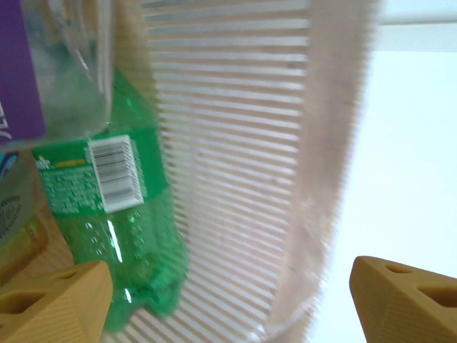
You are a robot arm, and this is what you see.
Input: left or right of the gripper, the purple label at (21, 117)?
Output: left
